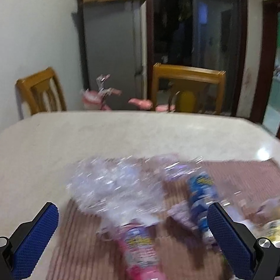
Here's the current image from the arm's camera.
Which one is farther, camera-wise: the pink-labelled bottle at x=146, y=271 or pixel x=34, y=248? The pink-labelled bottle at x=146, y=271 is further away.
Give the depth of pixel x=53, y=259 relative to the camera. It's roughly 9.8 inches from the lens.
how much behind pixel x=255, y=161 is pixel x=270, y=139 The gap is 5.6 inches.
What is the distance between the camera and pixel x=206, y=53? About 96.7 inches from the camera.
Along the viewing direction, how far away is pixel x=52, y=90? It's 45.6 inches away.
